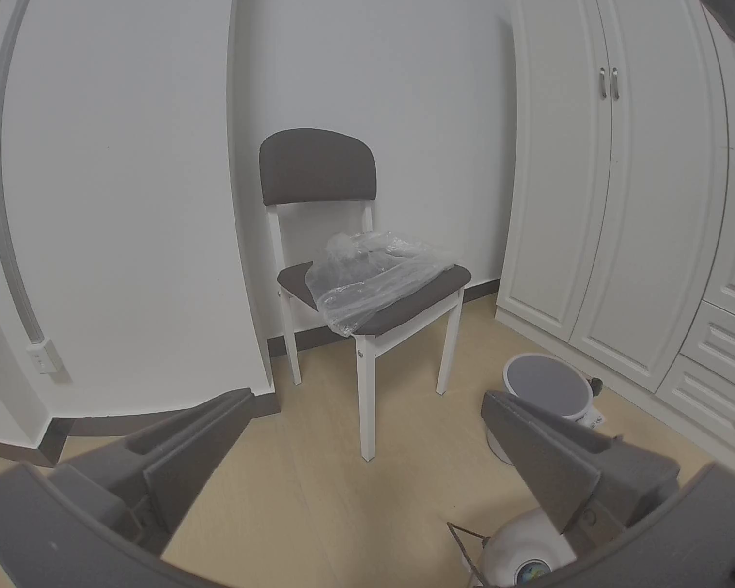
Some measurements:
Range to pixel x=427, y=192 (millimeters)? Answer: 989 mm
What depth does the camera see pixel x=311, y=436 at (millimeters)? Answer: 664 mm
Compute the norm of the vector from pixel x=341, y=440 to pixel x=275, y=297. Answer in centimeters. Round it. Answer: 53 cm
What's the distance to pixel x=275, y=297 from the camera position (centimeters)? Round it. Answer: 89 cm
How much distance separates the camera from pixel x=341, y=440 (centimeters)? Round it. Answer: 66 cm
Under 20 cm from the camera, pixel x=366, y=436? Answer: no
